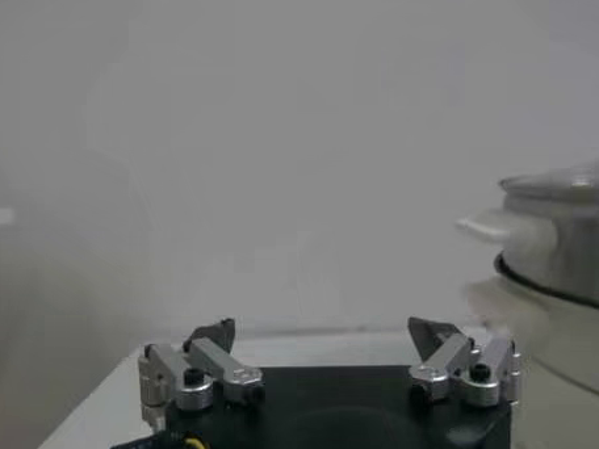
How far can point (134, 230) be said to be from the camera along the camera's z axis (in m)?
0.613

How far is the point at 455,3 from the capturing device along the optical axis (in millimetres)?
559

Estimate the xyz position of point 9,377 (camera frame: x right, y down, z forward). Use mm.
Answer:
(-435, 230, 644)

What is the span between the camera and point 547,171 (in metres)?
0.587

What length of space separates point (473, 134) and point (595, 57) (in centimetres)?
18.5

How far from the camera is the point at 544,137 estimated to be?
0.581 m

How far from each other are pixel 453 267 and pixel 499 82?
0.258m

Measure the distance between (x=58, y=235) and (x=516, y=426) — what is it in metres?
0.605

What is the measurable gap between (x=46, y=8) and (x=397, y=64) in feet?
1.547

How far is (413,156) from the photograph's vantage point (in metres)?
0.590

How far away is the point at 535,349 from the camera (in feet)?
0.995

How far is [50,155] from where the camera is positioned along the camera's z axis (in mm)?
601

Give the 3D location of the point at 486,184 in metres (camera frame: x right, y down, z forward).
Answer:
(0.258, -0.055, 0.593)

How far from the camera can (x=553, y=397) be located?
0.293 metres

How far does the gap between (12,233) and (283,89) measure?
1.433ft

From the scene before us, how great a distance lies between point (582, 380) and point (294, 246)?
0.393m

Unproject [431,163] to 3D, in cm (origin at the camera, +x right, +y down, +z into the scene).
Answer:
(18.1, -8.4, 59.0)

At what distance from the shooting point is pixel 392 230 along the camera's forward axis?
1.982 feet
